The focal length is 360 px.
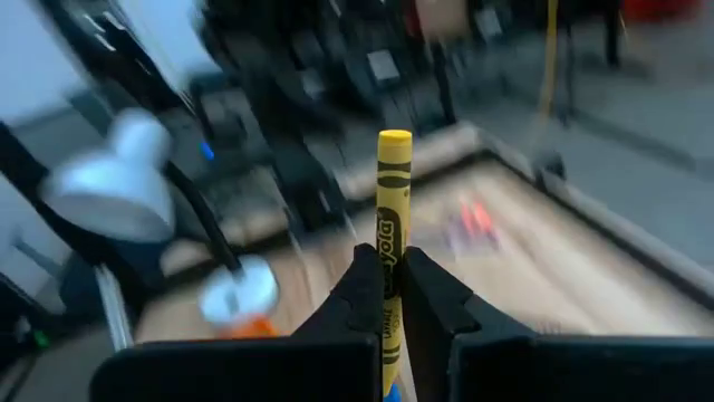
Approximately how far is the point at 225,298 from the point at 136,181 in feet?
0.824

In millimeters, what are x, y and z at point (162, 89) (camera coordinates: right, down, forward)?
(-1766, -968, 3137)

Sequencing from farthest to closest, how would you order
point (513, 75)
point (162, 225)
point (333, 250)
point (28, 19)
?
point (513, 75) > point (28, 19) > point (333, 250) > point (162, 225)

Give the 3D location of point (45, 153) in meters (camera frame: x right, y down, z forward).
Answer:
(-1.386, -0.204, 1.551)

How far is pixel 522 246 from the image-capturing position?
0.527m

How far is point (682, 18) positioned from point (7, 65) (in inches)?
213.99

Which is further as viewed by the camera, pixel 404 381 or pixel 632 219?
pixel 632 219

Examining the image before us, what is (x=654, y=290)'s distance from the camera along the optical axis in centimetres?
41.1

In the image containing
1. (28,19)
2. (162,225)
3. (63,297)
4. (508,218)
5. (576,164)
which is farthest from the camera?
(28,19)

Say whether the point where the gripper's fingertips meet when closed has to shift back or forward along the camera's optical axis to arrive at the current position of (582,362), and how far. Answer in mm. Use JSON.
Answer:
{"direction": "back", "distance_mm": 75}

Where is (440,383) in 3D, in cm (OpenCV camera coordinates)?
(1.4, 3.3, 6.5)

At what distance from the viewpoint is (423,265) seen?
0.089m

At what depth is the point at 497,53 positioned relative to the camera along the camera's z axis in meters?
3.548

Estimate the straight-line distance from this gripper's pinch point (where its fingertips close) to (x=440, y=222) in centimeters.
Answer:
52.8

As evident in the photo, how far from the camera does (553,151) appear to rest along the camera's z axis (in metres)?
2.184

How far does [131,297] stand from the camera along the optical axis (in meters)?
0.653

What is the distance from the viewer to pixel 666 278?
1.340 feet

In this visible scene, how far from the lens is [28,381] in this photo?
1.739m

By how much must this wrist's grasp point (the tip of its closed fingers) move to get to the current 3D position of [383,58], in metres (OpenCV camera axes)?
(0.006, -0.142, 0.204)

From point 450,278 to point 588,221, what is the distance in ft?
1.725

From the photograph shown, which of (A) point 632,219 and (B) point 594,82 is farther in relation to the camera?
(B) point 594,82

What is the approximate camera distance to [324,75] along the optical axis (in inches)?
11.79

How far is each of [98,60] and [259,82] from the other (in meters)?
3.550

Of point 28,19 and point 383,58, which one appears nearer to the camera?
point 383,58

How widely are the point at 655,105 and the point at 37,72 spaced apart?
4.270 metres

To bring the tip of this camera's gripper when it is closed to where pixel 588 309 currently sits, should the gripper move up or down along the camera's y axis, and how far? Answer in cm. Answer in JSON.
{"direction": "down", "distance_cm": 10.9}

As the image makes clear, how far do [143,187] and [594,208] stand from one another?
605 millimetres
